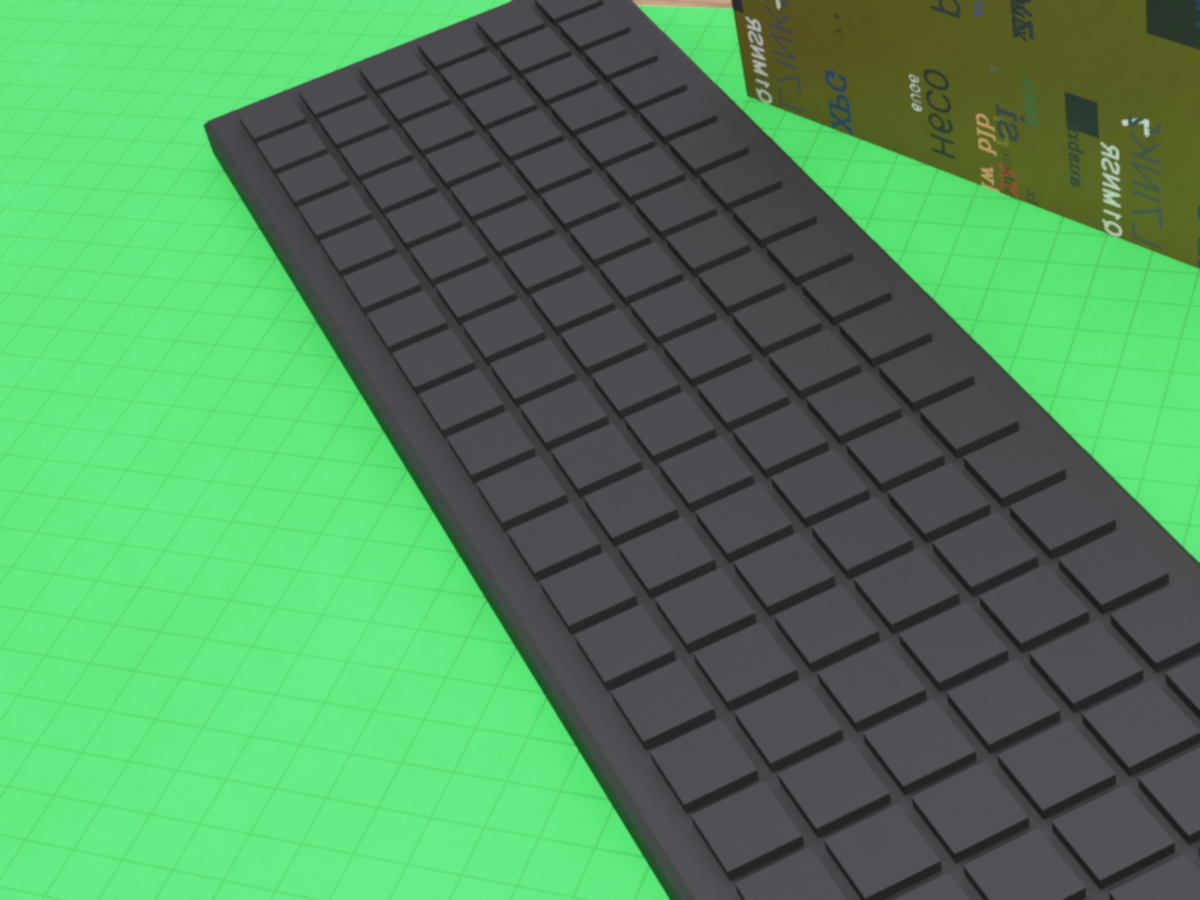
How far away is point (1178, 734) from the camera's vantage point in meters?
0.435

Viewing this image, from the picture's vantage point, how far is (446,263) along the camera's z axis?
0.591m

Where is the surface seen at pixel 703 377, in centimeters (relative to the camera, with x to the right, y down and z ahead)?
(2.4, -1.7, 54.0)

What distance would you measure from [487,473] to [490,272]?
0.075m

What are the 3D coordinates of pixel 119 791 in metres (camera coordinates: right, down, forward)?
(-0.104, 0.074, 0.497)

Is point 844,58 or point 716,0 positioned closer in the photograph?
point 844,58

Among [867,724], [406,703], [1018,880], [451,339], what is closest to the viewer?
[1018,880]

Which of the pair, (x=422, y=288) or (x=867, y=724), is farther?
(x=422, y=288)

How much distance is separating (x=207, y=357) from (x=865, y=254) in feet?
0.579

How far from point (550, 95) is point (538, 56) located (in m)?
0.022

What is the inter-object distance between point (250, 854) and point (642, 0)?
1.614 meters

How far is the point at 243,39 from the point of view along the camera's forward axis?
72.9 centimetres

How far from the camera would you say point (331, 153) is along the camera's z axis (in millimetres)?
644

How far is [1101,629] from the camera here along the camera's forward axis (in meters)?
0.458

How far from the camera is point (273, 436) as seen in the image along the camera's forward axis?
0.578 metres

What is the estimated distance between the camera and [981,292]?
57.0cm

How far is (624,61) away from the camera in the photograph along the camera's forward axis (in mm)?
647

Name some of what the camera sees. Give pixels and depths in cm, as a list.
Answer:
- keyboard (736, 477): 51.1 cm
